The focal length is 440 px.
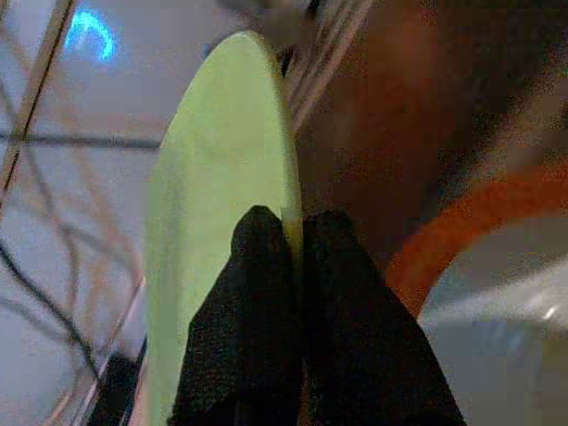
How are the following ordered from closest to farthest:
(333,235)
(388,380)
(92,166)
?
(388,380)
(333,235)
(92,166)

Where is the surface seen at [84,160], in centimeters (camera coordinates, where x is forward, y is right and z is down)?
(40.3, -19.2, -5.0)

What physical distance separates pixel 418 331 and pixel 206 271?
122 millimetres

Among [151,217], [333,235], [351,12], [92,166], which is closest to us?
[333,235]

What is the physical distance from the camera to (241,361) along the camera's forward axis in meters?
0.059

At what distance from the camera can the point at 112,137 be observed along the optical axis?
0.400 metres

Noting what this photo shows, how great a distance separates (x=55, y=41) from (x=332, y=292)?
0.389 m

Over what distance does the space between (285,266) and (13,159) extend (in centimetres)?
40.1

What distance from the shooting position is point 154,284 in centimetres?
24.2

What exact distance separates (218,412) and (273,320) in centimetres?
1.5

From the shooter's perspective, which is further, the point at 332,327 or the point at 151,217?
the point at 151,217

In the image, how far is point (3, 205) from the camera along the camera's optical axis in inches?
15.71

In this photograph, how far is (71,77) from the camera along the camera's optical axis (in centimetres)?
37.3

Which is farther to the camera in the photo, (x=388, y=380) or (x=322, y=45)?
(x=322, y=45)

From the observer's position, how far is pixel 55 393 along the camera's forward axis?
1.663 feet

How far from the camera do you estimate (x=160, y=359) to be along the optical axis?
226 millimetres

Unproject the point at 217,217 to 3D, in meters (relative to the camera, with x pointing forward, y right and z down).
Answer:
(0.171, -0.027, 0.002)

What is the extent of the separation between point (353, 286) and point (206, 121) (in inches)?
5.16

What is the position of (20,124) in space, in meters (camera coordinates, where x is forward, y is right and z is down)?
(0.372, -0.237, -0.079)

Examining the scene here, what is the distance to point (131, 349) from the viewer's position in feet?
1.597

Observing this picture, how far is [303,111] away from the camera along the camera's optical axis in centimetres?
34.8

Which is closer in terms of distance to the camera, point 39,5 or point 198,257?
point 198,257

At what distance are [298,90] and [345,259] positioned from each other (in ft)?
1.011
